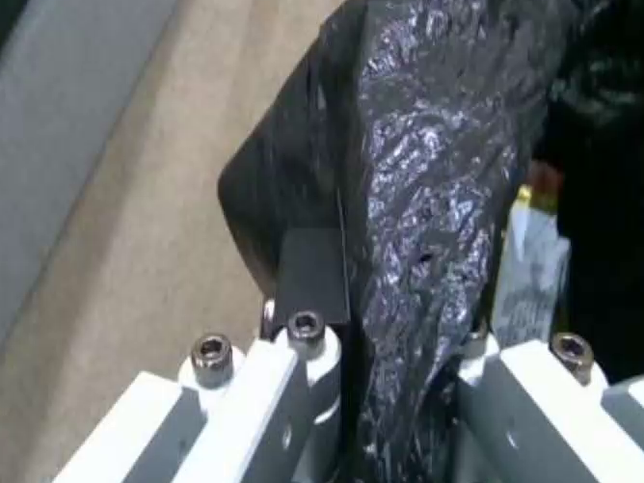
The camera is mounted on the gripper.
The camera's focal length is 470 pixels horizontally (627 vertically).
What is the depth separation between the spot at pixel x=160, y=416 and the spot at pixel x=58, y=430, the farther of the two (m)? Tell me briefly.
0.405 meters behind.
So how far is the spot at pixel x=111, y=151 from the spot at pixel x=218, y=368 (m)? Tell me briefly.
0.606 meters or so.
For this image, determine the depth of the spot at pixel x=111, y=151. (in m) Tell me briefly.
Depth: 0.627 meters.
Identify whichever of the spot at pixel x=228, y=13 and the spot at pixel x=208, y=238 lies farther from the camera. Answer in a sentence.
The spot at pixel x=228, y=13 is deeper.
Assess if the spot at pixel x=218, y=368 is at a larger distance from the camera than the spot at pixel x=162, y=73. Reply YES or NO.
NO
